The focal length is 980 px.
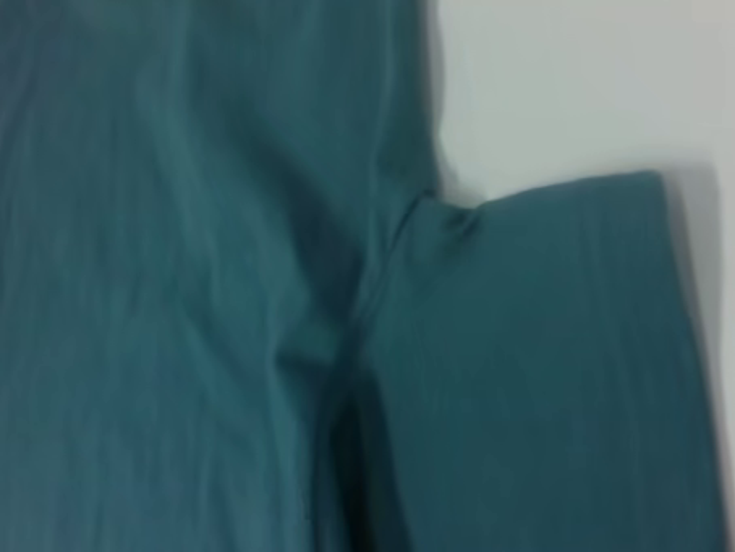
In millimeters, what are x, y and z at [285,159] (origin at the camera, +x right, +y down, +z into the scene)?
(-29, -41, 344)

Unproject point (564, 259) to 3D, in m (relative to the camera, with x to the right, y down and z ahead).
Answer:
(0.052, -0.004, 0.262)

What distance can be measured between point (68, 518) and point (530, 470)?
7.67 inches

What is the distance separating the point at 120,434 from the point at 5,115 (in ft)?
0.70

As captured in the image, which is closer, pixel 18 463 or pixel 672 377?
pixel 672 377

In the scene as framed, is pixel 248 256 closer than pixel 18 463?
Yes

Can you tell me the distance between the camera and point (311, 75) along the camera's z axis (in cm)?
35.1

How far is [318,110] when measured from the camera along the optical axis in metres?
0.34

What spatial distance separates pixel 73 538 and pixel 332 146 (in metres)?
0.17

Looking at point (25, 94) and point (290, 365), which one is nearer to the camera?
point (290, 365)

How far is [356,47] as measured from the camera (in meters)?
0.34

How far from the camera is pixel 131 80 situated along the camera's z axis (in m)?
0.43

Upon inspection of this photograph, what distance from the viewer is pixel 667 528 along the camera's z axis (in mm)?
224

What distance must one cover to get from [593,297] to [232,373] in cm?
13.2

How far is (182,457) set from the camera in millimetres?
334

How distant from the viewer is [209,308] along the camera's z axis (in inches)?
13.70

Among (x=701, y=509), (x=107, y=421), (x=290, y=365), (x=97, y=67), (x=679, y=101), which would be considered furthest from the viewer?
(x=97, y=67)

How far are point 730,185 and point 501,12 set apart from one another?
100 mm

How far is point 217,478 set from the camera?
0.32 meters

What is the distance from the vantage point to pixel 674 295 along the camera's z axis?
239 millimetres

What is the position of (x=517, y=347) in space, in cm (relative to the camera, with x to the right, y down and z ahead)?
(4.0, 1.9, 26.3)

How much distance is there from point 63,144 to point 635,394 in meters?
0.31

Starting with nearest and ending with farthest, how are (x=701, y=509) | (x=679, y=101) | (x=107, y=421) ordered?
(x=701, y=509) < (x=679, y=101) < (x=107, y=421)
